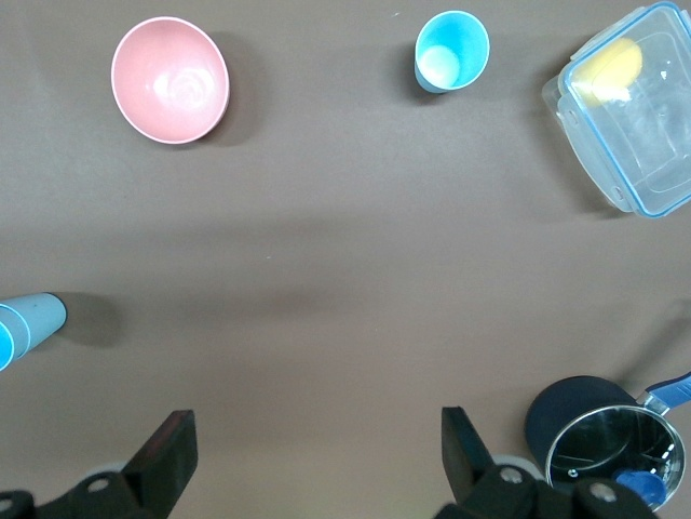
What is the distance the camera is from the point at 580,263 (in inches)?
21.73

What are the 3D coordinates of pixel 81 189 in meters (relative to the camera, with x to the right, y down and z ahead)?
(-0.355, -0.095, 0.552)

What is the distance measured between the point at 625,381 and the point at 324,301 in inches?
17.37

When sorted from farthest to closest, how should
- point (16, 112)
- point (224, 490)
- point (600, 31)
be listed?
point (224, 490), point (16, 112), point (600, 31)

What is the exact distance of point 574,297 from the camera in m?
0.562

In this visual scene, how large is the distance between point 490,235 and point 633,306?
223mm

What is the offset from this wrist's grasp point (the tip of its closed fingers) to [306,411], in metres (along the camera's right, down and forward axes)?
(-0.050, 0.160, 0.446)

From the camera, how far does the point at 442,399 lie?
599mm

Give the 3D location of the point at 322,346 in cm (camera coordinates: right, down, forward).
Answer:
(-3.6, 12.0, 58.7)

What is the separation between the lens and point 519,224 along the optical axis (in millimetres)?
543

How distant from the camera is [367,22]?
1.637 feet

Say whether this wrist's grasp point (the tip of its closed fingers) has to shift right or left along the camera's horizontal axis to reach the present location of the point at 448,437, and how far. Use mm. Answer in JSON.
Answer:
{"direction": "right", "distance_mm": 44}

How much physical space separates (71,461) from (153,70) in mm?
588

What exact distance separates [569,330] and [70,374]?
71.8 cm

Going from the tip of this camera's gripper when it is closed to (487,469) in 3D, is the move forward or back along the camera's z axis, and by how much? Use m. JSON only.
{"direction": "back", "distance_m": 0.053}

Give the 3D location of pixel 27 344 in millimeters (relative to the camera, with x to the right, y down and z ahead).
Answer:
(-391, 101, 504)

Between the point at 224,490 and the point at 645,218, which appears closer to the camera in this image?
the point at 645,218

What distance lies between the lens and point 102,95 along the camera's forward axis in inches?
20.70

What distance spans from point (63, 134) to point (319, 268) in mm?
375

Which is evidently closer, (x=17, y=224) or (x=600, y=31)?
(x=600, y=31)

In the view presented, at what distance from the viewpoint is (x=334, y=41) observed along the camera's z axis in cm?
50.5

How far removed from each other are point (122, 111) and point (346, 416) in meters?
0.493

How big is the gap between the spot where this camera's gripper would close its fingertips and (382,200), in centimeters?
40.7

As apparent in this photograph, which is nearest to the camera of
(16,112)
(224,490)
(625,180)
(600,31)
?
(625,180)

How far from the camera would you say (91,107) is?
0.529m

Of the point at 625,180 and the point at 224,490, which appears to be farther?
the point at 224,490

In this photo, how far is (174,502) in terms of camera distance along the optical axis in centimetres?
13.2
